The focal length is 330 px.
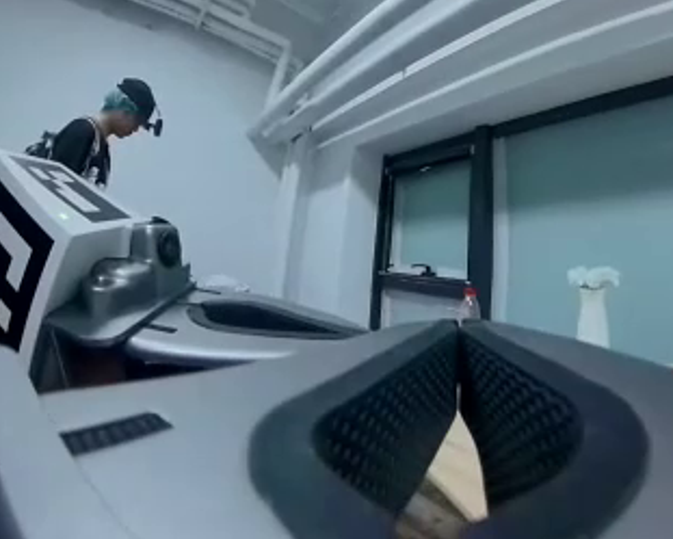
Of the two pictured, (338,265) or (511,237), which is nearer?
(511,237)

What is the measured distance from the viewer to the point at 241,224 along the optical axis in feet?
9.09

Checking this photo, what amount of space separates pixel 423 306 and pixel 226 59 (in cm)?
251.9

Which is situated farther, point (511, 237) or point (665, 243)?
point (511, 237)

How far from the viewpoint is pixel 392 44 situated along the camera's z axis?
1263 millimetres

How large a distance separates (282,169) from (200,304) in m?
2.87

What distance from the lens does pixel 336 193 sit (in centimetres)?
234.6

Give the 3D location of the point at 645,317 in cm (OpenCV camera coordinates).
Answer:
(111.3, 27.8, 90.3)

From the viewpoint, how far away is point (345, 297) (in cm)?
226.4

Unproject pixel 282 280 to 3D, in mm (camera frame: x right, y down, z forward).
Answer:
(-412, 86, 2692)

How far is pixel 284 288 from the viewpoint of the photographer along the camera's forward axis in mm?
2699

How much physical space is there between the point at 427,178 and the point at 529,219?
0.81m

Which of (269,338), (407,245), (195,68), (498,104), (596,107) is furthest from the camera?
(195,68)

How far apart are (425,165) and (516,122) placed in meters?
0.70

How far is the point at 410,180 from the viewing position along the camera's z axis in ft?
7.08

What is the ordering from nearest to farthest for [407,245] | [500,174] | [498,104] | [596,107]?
[596,107] → [498,104] → [500,174] → [407,245]

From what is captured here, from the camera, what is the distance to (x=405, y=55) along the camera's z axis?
126.9 cm

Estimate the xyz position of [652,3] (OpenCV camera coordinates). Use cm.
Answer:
(103.2, -87.6, 49.2)

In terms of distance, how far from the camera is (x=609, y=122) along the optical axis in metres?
0.95

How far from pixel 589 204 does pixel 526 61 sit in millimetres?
697

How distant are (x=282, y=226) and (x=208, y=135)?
93.1 cm

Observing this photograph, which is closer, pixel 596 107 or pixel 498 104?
pixel 596 107

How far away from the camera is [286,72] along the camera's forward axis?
2541mm
